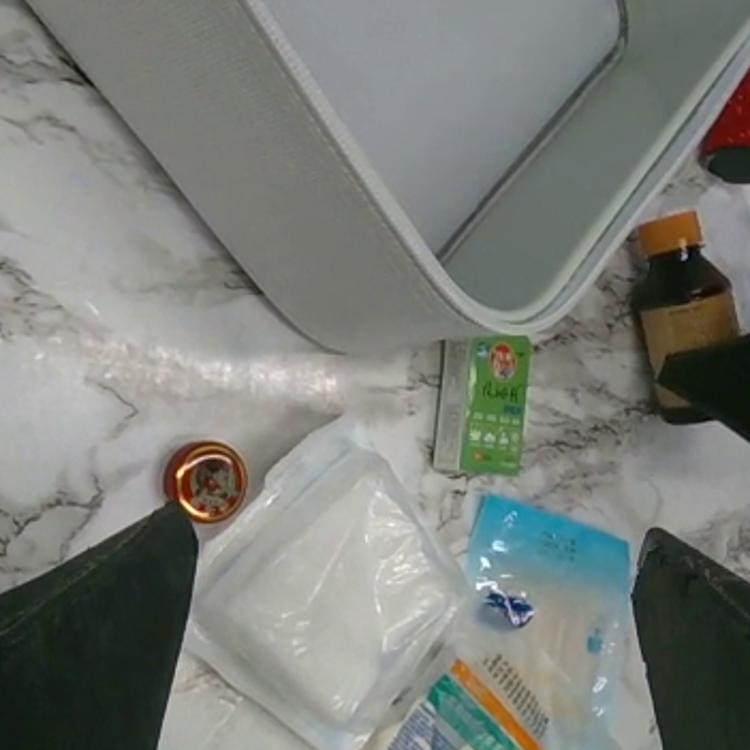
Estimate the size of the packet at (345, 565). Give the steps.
Physical size ~ 8.7 cm
Edges: (245, 693), (405, 490)
Size in the image = sqrt((405 - 245)**2 + (693 - 490)**2) = 258 px
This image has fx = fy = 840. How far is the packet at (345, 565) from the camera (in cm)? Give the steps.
Distance from the camera = focal length * physical size / size in the image = 840 * 8.7 / 258 = 28.3 cm
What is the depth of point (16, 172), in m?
0.229
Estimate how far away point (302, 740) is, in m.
0.293
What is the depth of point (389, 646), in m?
0.295
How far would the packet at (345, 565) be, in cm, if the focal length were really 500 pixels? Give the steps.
Distance from the camera = focal length * physical size / size in the image = 500 * 8.7 / 258 = 16.9 cm
